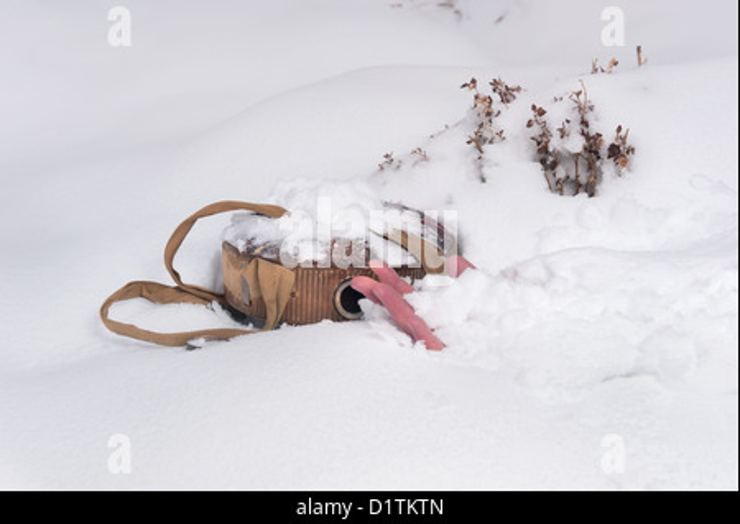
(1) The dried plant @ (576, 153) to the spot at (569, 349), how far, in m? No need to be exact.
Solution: 0.4 meters.
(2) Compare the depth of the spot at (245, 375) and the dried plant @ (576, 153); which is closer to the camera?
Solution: The spot at (245, 375).
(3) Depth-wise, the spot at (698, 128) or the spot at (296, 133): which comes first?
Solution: The spot at (698, 128).
